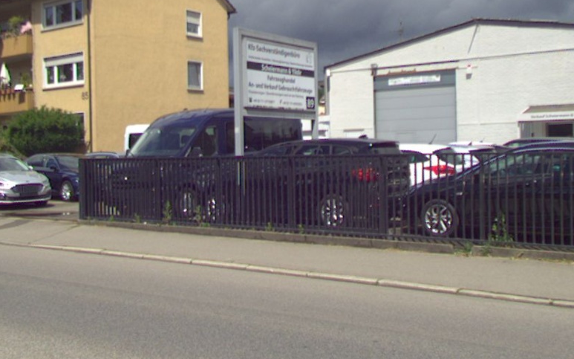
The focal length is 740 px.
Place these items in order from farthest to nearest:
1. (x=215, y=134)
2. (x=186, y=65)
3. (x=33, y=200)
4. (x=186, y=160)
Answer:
1. (x=186, y=65)
2. (x=33, y=200)
3. (x=215, y=134)
4. (x=186, y=160)

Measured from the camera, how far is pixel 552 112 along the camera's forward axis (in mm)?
28695

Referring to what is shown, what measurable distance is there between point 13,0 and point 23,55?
8.73 ft

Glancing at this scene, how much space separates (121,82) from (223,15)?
8706 mm

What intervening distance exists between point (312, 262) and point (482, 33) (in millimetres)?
23845

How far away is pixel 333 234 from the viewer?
39.7 ft

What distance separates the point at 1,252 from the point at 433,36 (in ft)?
80.4

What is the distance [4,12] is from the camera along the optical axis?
38033mm

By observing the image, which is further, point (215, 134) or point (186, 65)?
point (186, 65)

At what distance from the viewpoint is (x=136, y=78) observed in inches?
1378

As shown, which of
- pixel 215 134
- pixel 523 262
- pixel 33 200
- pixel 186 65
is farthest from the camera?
pixel 186 65

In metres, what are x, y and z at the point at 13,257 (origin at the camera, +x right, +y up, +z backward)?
(-4.37, -1.21, -11.60)

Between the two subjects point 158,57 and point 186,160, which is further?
point 158,57

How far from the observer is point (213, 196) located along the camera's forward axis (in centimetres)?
1357

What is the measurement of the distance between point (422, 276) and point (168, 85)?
95.7 feet

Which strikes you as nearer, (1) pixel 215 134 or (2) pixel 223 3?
(1) pixel 215 134

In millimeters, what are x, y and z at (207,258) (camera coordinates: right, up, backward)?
(-1182, -1122, -10949)

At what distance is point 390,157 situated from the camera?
1142cm

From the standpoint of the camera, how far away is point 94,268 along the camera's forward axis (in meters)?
10.1

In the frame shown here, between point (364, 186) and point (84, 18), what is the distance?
81.4ft

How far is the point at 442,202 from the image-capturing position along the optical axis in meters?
11.0

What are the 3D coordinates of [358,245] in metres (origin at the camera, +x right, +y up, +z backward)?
(1.08, -0.99, -11.55)

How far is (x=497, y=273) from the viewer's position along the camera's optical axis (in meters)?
9.25
